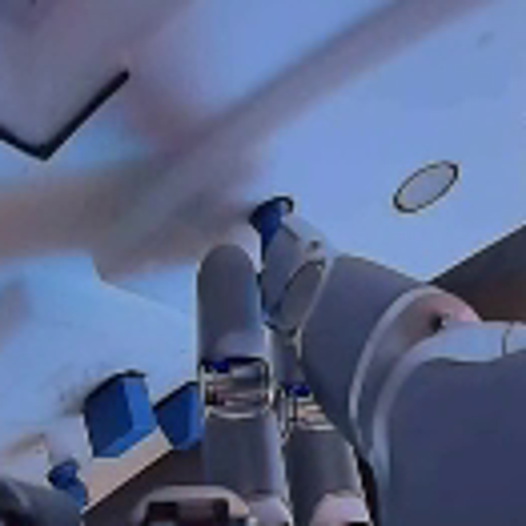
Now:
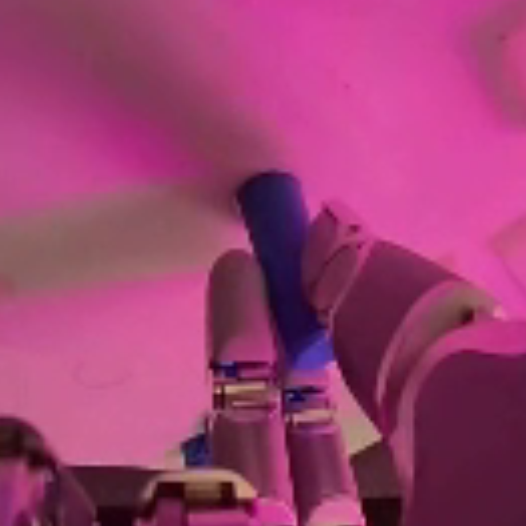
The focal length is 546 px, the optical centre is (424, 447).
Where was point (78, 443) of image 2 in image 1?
out of view
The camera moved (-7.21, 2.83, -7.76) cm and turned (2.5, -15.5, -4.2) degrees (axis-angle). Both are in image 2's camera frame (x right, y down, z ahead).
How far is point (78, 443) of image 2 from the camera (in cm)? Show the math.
In image 1: out of view, so can't triangulate
Estimated depth ≈ 23.5 cm
